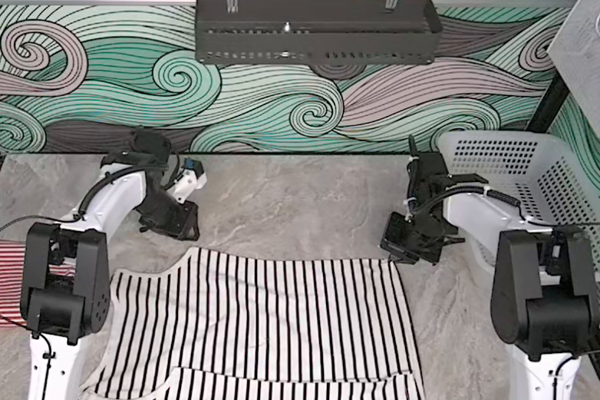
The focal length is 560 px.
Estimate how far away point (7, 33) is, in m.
1.048
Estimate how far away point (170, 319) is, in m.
0.978
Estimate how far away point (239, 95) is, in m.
1.155
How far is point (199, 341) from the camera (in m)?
0.947
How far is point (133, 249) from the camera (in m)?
1.071
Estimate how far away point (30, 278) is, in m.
0.658
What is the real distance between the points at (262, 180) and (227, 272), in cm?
24.9
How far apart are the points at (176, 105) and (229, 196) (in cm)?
22.0
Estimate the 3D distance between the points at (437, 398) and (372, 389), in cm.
10.6
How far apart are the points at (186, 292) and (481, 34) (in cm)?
73.5
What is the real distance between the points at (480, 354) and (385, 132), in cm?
51.3
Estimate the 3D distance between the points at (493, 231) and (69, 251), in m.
0.521
